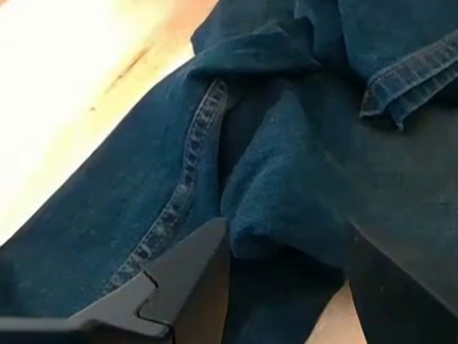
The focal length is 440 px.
Q: fingertip offset to the denim located at (419, 91) in gripper frame? Give it in millimetres. 93 to the right, 4 up and 161 forward
